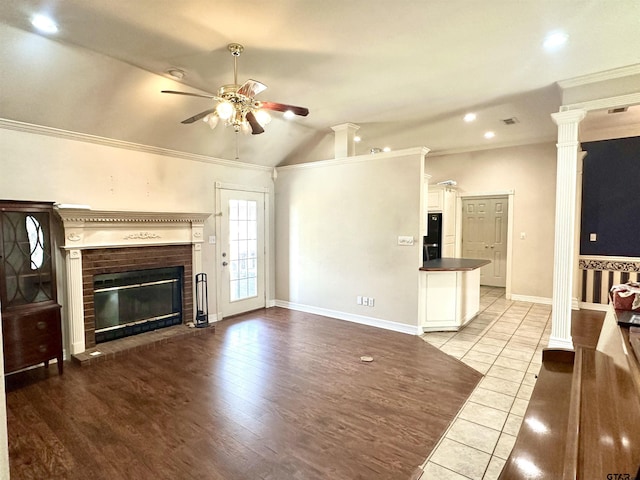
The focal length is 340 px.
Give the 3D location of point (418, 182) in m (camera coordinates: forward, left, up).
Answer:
(4.58, -1.34, 0.78)

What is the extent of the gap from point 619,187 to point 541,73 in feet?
10.8

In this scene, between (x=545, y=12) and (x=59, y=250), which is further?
(x=59, y=250)

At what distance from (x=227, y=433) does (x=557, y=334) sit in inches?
144

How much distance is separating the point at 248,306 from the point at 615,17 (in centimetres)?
559

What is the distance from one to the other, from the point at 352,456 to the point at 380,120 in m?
4.34

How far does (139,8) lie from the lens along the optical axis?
7.96 feet

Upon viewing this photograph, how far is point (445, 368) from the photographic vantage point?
3570 mm

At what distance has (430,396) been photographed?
3.01m

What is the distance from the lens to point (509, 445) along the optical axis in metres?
2.31

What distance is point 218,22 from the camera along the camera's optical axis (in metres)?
2.59

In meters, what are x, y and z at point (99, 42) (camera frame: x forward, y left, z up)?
(2.92, 1.91, 1.71)

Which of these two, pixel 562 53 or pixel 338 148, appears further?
pixel 338 148

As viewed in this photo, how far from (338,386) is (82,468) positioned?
200 centimetres

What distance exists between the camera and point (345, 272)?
5395mm

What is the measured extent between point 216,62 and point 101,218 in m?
2.22

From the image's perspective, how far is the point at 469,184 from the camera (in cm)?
704

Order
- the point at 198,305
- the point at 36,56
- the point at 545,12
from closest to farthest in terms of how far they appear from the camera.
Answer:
the point at 545,12, the point at 36,56, the point at 198,305

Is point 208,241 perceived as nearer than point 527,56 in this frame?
No

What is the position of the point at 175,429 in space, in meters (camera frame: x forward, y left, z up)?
(2.54, 1.09, -1.43)

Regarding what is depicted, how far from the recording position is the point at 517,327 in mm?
4910

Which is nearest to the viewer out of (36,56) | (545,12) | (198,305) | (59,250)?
(545,12)

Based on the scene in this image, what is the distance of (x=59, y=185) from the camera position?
3.71m
